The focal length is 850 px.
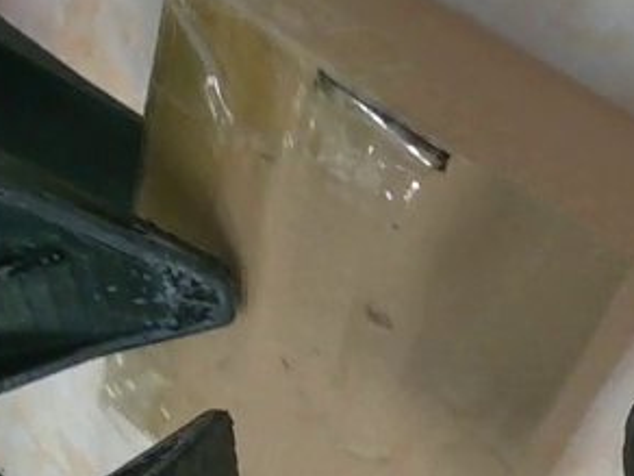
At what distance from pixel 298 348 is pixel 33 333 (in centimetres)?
5.1

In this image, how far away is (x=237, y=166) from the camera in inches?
6.81

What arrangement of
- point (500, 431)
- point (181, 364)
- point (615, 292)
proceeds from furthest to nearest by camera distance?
point (181, 364) → point (500, 431) → point (615, 292)

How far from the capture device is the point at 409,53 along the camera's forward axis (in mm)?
170

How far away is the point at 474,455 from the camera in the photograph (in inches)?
6.14

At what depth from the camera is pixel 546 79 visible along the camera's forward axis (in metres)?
0.183

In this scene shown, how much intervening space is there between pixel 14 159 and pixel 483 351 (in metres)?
0.091

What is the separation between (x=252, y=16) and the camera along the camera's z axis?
0.163 m

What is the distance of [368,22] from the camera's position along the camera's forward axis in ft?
0.585

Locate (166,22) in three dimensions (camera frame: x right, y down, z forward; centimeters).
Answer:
(-2.8, -4.1, 17.4)

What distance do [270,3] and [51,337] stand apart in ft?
0.257

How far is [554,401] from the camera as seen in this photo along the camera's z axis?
0.467ft

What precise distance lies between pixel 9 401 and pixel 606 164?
0.310 m

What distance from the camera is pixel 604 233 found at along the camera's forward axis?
12.9 centimetres

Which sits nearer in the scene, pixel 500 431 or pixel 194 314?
pixel 500 431

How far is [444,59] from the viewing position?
0.174 metres

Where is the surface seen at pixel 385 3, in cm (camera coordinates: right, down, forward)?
(1.5, -5.1, 19.0)

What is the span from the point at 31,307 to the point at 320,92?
0.230 feet

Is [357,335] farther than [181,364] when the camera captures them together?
No

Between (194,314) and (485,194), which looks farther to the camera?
(194,314)

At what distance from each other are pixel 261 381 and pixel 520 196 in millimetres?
78

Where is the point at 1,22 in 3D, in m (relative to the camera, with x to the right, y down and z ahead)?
(-0.069, -0.047, 0.207)

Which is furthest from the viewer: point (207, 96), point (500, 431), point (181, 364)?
point (181, 364)
